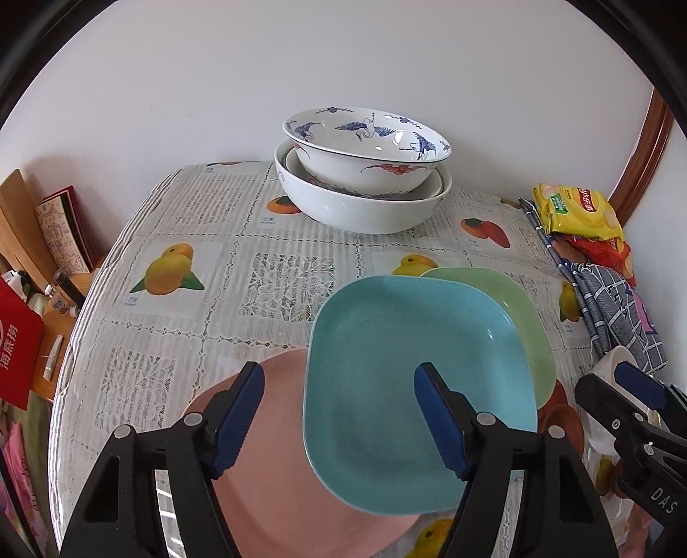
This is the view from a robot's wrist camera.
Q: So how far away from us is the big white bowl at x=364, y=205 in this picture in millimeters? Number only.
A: 209
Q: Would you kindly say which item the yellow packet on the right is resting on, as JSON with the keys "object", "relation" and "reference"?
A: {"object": "yellow packet", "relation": "on", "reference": "red packet"}
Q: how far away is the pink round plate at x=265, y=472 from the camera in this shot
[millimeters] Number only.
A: 140
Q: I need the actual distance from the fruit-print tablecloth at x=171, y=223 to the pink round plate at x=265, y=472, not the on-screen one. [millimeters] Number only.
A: 284
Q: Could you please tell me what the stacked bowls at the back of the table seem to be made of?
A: They seem to be made of glazed ceramic or porcelain.
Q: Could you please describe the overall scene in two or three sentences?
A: A table with a printed cloth stands against a pale wall, holding several colourful dishes and a stack of bowls. Packets and folded fabric sit along the right side, while a few other items are visible at the left. Dark gripper fingers reach in from the bottom of the view.
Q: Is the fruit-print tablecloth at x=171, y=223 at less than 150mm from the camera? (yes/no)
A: No
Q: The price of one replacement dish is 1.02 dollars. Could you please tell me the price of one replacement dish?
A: 1.02 dollars
